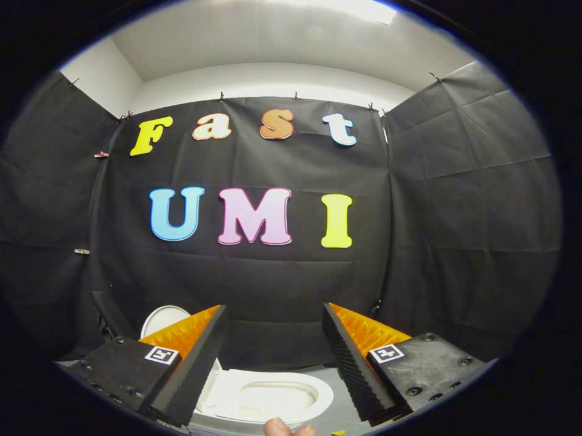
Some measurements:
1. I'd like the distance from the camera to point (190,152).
94.2 centimeters
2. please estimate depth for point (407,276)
86.9 centimeters
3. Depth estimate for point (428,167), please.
76.3 centimeters
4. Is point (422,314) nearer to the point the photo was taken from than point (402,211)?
Yes
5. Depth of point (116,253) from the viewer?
82.2 centimeters
